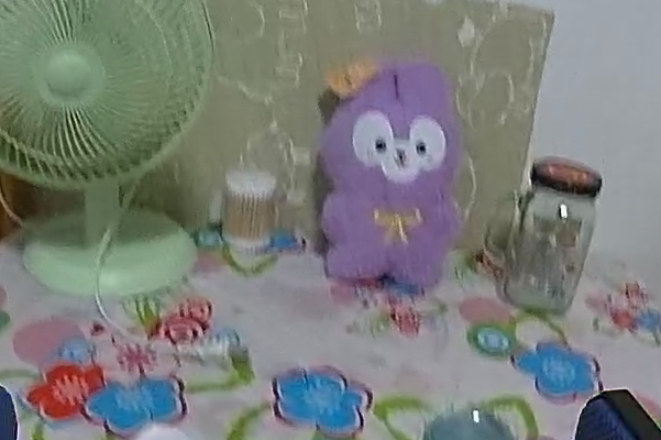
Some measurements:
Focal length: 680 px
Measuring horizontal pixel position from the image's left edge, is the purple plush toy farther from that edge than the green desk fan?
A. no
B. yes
B

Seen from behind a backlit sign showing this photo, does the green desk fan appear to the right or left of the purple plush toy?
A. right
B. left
A

